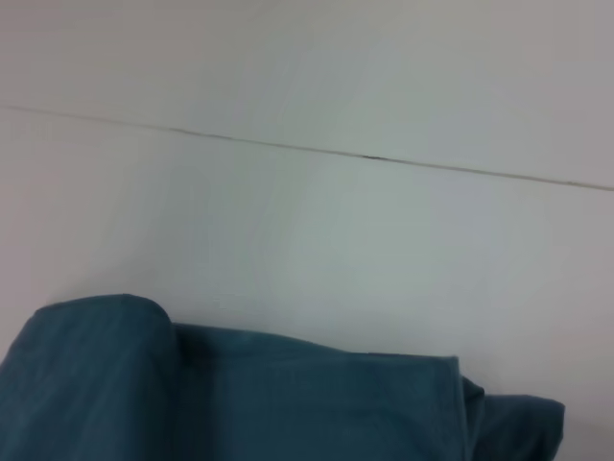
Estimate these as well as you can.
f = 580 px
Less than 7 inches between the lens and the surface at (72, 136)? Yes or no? no
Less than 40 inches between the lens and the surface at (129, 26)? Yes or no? yes
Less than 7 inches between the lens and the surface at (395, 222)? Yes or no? no
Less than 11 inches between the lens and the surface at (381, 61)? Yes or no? no
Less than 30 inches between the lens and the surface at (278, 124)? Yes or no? yes
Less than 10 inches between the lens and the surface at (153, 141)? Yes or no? no
